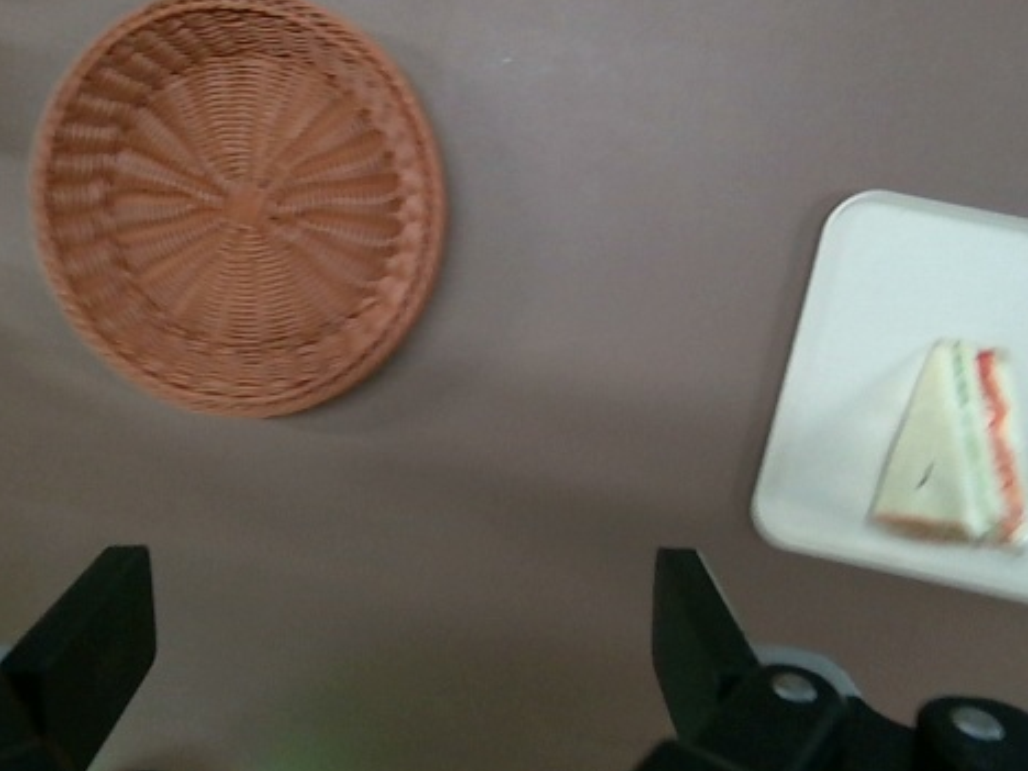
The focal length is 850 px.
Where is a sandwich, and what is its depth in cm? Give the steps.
Position in the image: (952, 449)
Edge pixels: (947, 542), (975, 349)
Size in pixels = √((975 − 947)² + (542 − 349)²) = 195 px
True size ≈ 13.7 cm
Depth = focal length × true size ÷ size in pixels = 850 × 13.7 ÷ 195 = 59.7 cm
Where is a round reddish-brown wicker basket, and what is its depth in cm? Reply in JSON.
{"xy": [233, 200], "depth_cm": 62.2}
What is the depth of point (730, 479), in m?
0.63
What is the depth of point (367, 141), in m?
0.60
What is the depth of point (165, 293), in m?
0.63
